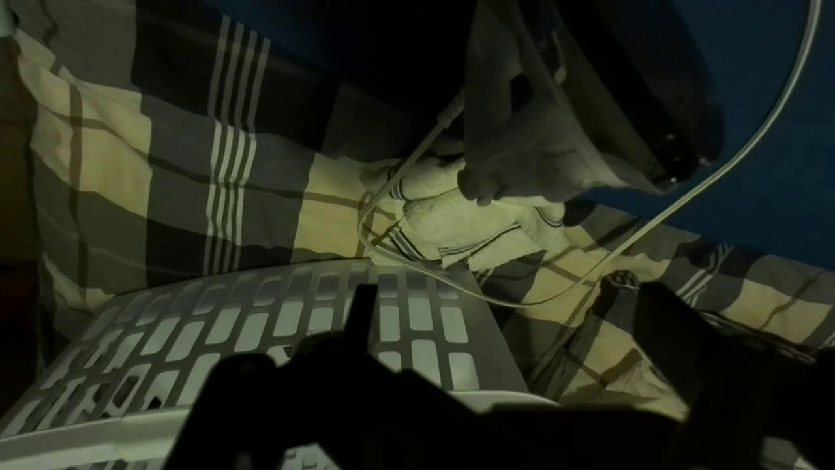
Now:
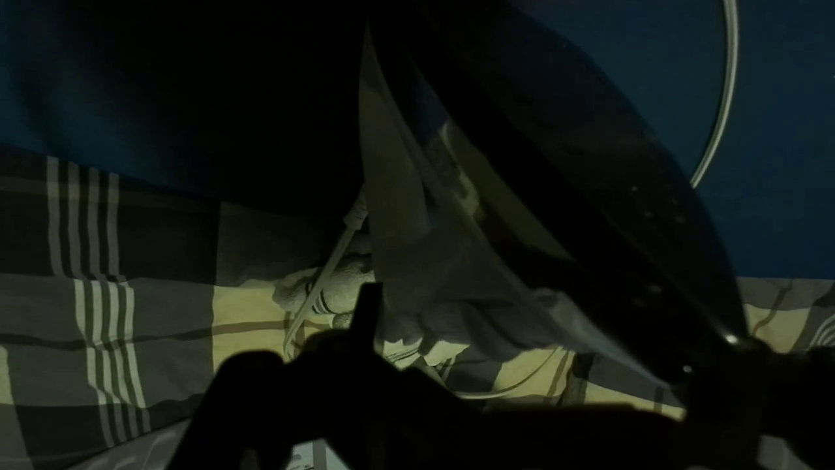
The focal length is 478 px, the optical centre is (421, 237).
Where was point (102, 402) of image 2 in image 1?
[209, 233]
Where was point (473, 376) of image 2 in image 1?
[505, 290]
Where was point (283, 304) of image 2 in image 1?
[366, 184]
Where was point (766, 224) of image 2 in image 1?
[804, 207]
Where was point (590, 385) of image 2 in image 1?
[605, 323]
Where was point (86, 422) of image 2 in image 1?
[194, 247]
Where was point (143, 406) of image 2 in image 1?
[239, 244]
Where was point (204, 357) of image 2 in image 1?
[292, 216]
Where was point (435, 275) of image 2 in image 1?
[519, 136]
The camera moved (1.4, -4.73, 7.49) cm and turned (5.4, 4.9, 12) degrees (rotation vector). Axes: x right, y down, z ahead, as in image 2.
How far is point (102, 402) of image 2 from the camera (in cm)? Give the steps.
In image 1: (209, 233)
Lens distortion: small
Corrected for the turn = (209, 233) rotated by (-5.4, -4.9, -12) degrees = (165, 330)
Shift in y = 330 - 402 = -72 px
Pixels from centre = 330 - 237 = 93 px
Depth = (focal length * move down - pixels from centre * move ahead) / shift = (478 * (-4.73) - 93 * 7.49) / (-72) = (-2260.94 - 696.57) / (-72) = -2957.51 / (-72) = 41.1 cm
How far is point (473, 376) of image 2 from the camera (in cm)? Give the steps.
In image 1: (505, 290)
Lens distortion: small
Corrected for the turn = (505, 290) rotated by (-5.4, -4.9, -12) degrees = (478, 320)
Shift in y = 320 - 376 = -56 px
Pixels from centre = 320 - 237 = 83 px
Depth = (focal length * move down - pixels from centre * move ahead) / shift = (478 * (-4.73) - 83 * 7.49) / (-56) = (-2260.94 - 621.67) / (-56) = -2882.61 / (-56) = 51.5 cm
